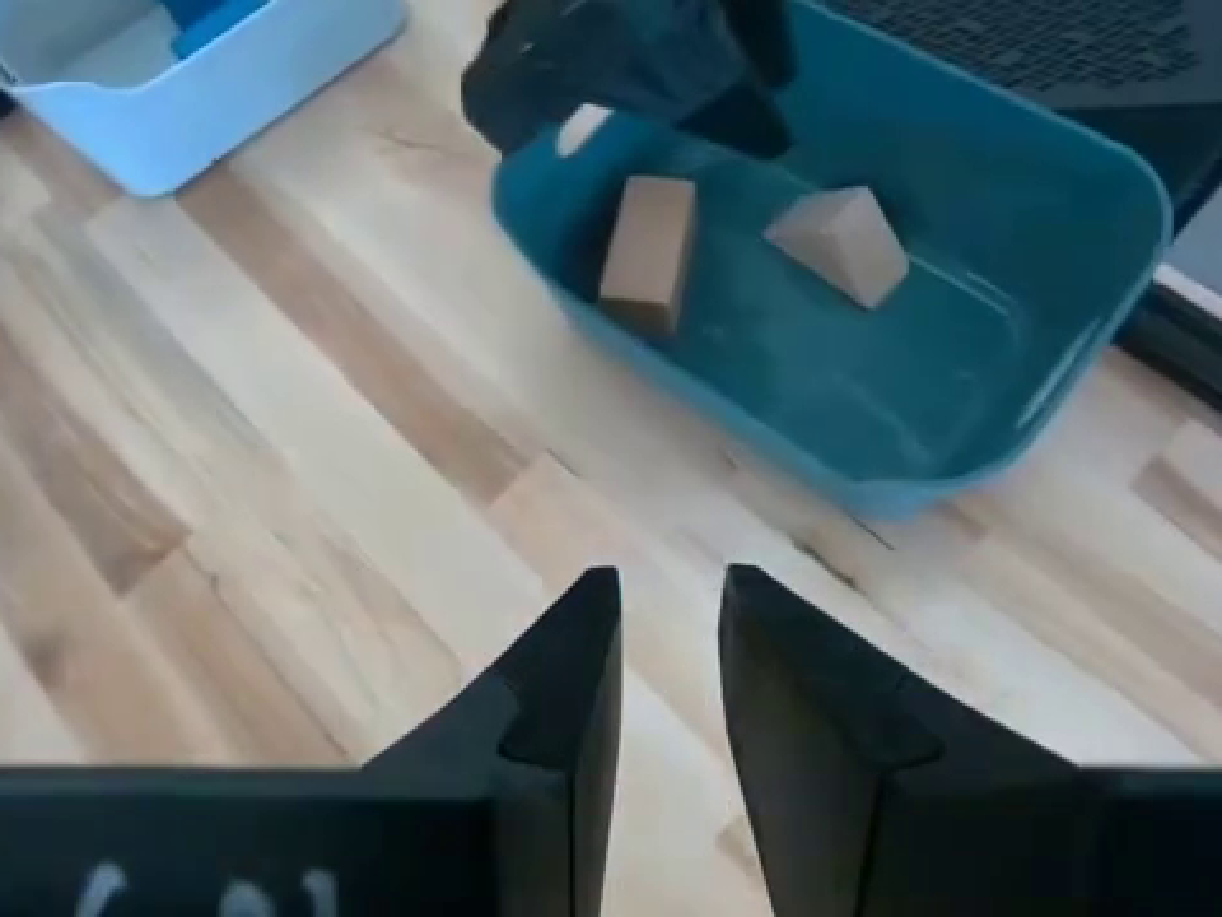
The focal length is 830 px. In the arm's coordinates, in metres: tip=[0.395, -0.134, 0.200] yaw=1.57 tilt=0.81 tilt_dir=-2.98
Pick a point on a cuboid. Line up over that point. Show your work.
Cuboid: at (655, 248)
Going straight down, the gripper lands at: (719, 759)
Error right in the image ≈ -0.013 m
Error up in the image ≈ 0.194 m
Image right, in the arm's axes = (cos(yaw), sin(yaw)) = (cos(1.57), sin(1.57)) = (0.001, 1.000)
Image up, in the arm's axes = (-sin(yaw), cos(yaw)) = (-1.000, 0.001)
Move = error right × image right + error up × image up = -0.013 × (0.001, 1.000) + 0.194 × (-1.000, 0.001) = (-0.194, -0.013) m
Target = tip + move = (0.395, -0.134) + (-0.194, -0.013) = (0.201, -0.147) m
Length of the move = √((-0.194)² + (-0.013)²) = 0.194 m
Lined up already (within 0.02 m)? 0.194 ≥ 0.02, so no
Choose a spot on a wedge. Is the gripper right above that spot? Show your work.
Wedge: at (838, 243)
Going straight down, the gripper lands at: (719, 759)
Error right in the image ≈ 0.061 m
Error up in the image ≈ 0.197 m
Image right, in the arm's axes = (cos(yaw), sin(yaw)) = (cos(1.57), sin(1.57)) = (0.001, 1.000)
Image up, in the arm's axes = (-sin(yaw), cos(yaw)) = (-1.000, 0.001)
Move = error right × image right + error up × image up = 0.061 × (0.001, 1.000) + 0.197 × (-1.000, 0.001) = (-0.197, 0.061) m
Target = tip + move = (0.395, -0.134) + (-0.197, 0.061) = (0.198, -0.073) m
Length of the move = √((-0.197)² + 0.061²) = 0.206 m
Lined up (within 0.02 m)? 0.206 ≥ 0.02, so no
